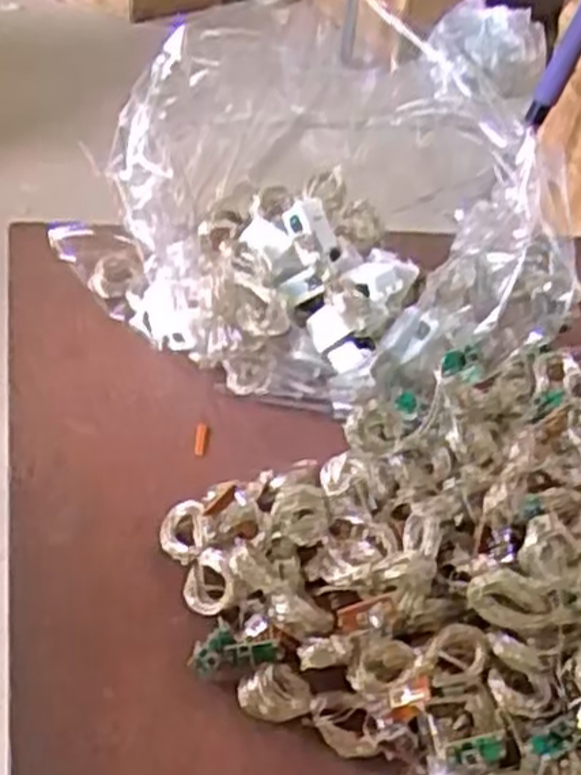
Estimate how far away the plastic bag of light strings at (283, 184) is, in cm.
49.0
